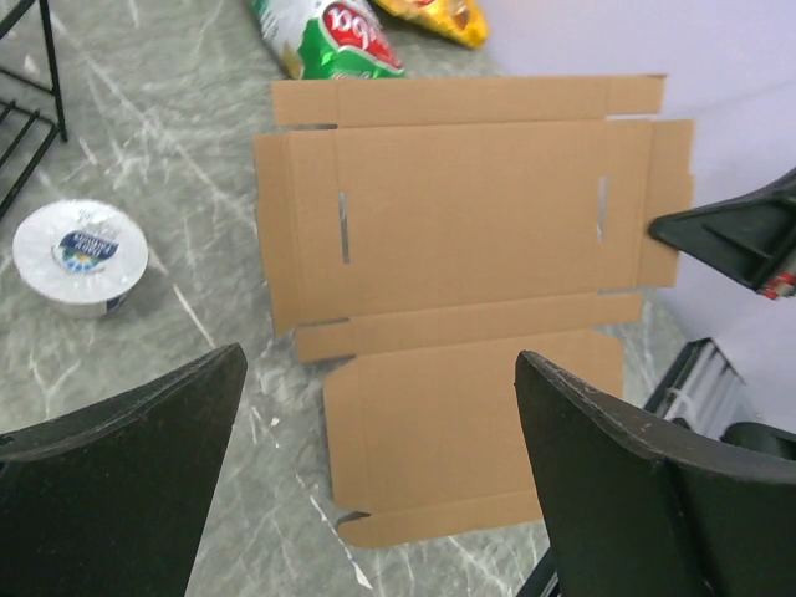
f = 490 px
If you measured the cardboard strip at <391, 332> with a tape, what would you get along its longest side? About 274 millimetres
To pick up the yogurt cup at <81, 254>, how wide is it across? About 74 millimetres
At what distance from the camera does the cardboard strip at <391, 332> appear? About 356 millimetres
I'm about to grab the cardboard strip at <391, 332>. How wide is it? About 28 millimetres
